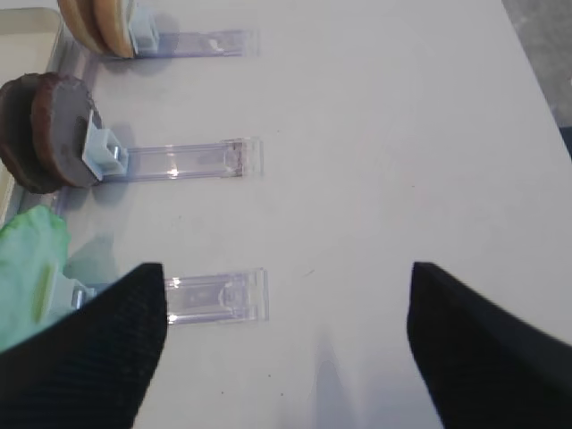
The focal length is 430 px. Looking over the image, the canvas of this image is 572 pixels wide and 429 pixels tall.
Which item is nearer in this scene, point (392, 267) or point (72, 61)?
point (392, 267)

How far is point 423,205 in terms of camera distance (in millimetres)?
365

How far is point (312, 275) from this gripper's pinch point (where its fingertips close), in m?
0.22

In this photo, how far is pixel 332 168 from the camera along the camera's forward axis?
15.15 inches

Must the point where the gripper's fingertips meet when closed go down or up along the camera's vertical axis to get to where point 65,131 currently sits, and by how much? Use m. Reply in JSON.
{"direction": "up", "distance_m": 0.075}

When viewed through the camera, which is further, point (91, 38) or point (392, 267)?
point (91, 38)

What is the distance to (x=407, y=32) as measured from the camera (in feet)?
1.53

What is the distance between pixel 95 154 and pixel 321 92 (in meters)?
0.21

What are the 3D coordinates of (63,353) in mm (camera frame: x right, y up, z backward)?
(-38, -26, -74)

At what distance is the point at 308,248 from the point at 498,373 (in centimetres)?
27.3

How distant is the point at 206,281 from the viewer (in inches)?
13.22

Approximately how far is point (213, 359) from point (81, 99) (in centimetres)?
22.6

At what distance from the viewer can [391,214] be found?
1.185 feet

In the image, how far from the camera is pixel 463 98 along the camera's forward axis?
420mm

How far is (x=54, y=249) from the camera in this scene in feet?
0.98

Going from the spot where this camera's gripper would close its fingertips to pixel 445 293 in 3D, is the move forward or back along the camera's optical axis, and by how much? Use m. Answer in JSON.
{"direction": "back", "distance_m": 0.025}

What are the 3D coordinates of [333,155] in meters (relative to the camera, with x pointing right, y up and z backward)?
(0.041, 0.041, -0.392)

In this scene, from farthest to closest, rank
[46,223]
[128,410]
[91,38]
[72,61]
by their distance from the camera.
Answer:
[72,61], [91,38], [46,223], [128,410]

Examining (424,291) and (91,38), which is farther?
(91,38)

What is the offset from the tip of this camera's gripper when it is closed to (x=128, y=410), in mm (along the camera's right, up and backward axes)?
(-35, -21, 25)

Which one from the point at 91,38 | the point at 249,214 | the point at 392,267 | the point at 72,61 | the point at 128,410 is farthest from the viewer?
the point at 72,61

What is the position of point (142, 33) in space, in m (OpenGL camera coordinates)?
(-0.144, 0.165, -0.435)

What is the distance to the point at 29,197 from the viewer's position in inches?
14.66

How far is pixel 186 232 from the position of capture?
1.169ft

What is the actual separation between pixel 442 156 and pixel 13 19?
46.1 centimetres

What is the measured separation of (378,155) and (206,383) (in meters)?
0.23

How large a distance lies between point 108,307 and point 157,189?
11.69 inches
